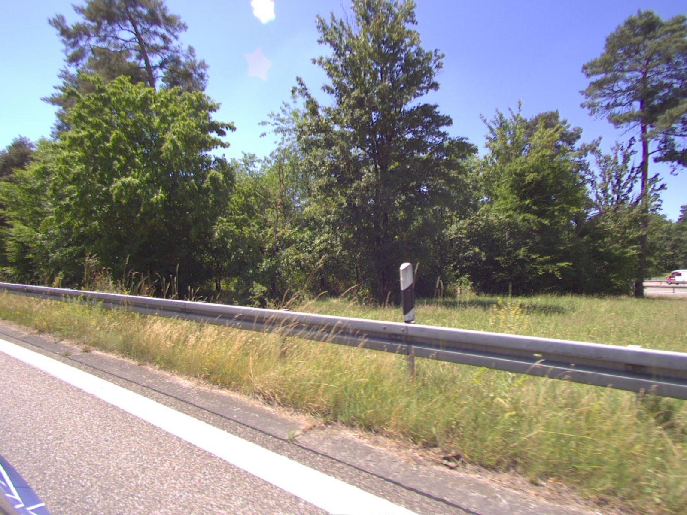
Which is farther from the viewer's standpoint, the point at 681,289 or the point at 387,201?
the point at 681,289

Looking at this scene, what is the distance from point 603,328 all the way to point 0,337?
472 inches

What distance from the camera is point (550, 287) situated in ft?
68.1

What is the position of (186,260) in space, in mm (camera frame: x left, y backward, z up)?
(5304, -14390, -94)

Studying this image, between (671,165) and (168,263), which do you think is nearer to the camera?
(168,263)

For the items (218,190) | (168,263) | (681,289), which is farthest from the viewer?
(681,289)

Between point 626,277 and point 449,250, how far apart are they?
9.81 metres

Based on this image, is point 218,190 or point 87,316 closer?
point 87,316

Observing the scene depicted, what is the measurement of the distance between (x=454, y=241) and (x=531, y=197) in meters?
4.32

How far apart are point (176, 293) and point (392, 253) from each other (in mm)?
7344

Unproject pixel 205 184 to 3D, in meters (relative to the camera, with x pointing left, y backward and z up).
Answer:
(4.24, -13.07, 2.18)

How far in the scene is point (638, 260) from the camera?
873 inches

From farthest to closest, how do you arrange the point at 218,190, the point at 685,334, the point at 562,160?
the point at 562,160 → the point at 218,190 → the point at 685,334

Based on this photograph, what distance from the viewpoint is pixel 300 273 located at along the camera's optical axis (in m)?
12.2

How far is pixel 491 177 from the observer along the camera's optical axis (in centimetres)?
2505

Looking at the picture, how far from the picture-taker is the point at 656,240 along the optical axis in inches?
1158

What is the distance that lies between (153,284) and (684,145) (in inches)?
1149

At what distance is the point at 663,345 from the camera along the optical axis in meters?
7.01

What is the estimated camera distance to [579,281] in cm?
2214

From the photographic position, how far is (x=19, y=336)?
8.25 m

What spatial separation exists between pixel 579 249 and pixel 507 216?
350cm

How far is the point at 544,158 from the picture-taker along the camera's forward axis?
19.3 metres

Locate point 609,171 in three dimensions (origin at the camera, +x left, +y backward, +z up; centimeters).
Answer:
(-1738, -2814, 550)
